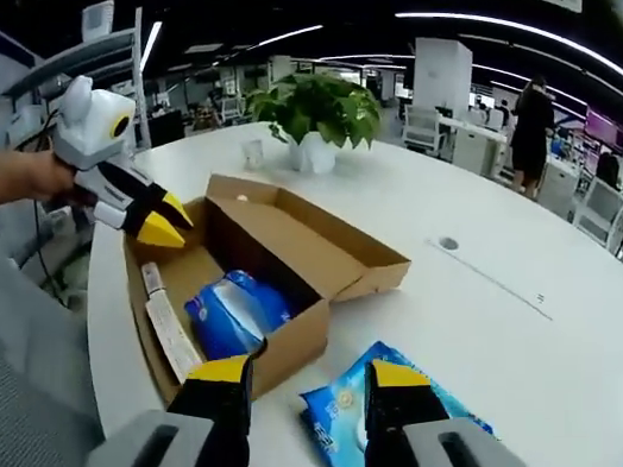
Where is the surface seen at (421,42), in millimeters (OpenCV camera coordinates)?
(2360, -4126, 3836)

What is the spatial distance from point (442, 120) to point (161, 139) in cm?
339.2

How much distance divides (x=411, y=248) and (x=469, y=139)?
2834 mm

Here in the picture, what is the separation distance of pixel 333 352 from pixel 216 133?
1568 mm

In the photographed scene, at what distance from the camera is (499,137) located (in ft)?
7.570

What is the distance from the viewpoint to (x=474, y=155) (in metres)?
2.415

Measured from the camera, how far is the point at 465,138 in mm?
2424

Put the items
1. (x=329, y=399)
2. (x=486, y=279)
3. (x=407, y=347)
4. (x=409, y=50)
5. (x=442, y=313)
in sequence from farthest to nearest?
(x=409, y=50), (x=486, y=279), (x=442, y=313), (x=407, y=347), (x=329, y=399)

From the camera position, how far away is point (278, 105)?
0.604m

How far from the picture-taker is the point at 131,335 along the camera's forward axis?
0.834ft

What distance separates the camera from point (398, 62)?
4900 mm

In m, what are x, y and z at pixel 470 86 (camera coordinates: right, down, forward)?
(3.642, -3.425, 4.186)

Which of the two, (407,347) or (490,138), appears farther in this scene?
(490,138)

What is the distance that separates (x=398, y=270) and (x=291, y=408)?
18.9 cm

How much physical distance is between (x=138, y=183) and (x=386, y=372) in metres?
0.274

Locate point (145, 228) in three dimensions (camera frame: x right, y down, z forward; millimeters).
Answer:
(-157, -6, 201)

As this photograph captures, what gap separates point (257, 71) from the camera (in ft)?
18.984

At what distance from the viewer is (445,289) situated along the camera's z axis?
333 millimetres

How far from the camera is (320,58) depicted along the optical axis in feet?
18.619

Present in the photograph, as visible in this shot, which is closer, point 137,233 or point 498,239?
point 137,233

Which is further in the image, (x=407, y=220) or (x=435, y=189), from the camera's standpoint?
(x=435, y=189)

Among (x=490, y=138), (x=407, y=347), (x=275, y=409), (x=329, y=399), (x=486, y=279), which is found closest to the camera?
(x=329, y=399)

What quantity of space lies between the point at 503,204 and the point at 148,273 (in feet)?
2.909
